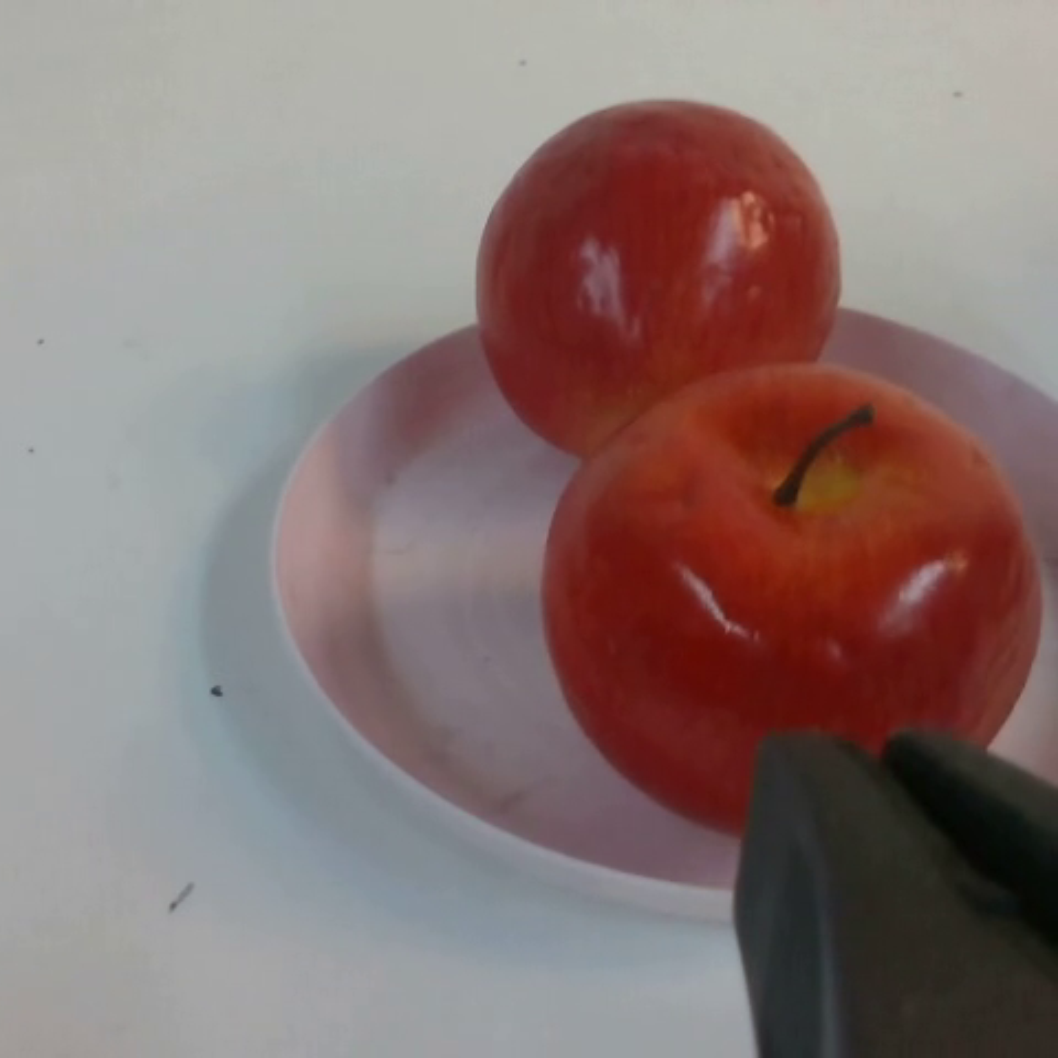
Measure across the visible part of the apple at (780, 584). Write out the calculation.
True span ≈ 7.7 cm
Edges: (553, 666), (1014, 500)
Span in pixels = √((1014 - 553)² + (666 - 500)²) = 490 px
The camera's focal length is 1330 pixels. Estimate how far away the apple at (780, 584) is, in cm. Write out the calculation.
Depth = focal length × true span / span in pixels = 1330 × 7.7 / 490 = 20.9 cm
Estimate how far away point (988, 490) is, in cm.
21.2
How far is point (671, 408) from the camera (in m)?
0.236
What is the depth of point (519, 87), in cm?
50.0
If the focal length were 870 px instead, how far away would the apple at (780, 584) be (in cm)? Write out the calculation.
Depth = focal length × true span / span in pixels = 870 × 7.7 / 490 = 13.7 cm
